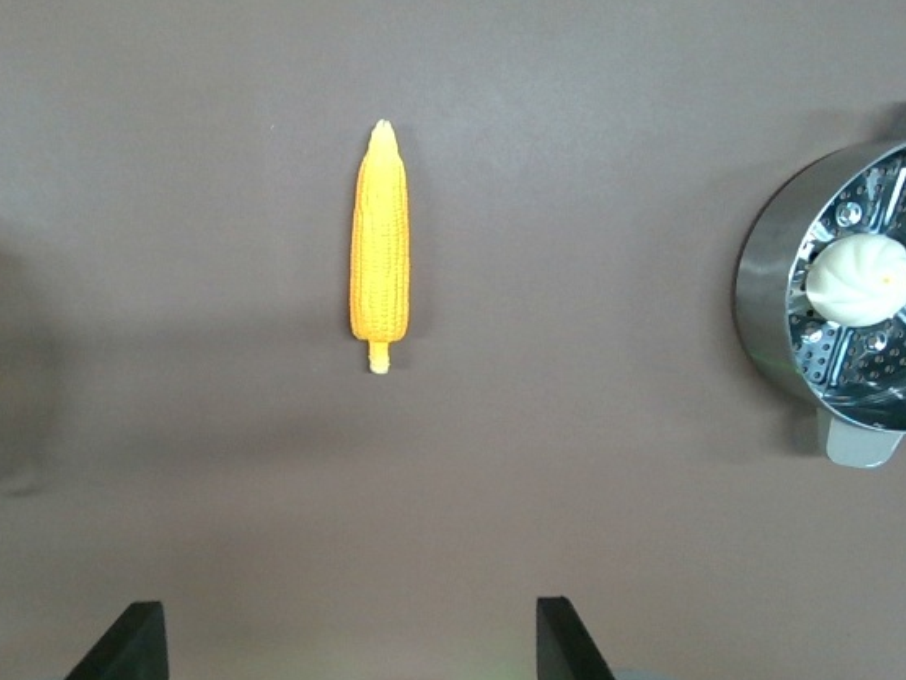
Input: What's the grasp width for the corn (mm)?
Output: around 46 millimetres
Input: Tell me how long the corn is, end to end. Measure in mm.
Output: around 208 millimetres
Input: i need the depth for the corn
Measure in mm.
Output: around 513 millimetres
